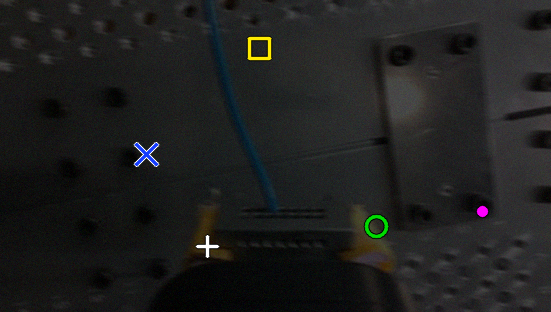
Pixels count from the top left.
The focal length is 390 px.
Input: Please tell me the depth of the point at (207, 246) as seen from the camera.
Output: 113 millimetres.
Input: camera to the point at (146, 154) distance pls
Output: Depth: 199 millimetres.
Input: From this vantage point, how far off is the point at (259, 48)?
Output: 192 millimetres, roughly.
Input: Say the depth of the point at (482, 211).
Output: About 203 millimetres.
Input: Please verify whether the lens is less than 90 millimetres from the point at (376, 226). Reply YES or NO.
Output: NO
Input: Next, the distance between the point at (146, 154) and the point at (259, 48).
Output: I get 78 millimetres.
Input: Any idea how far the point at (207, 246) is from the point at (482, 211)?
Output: I get 155 millimetres.
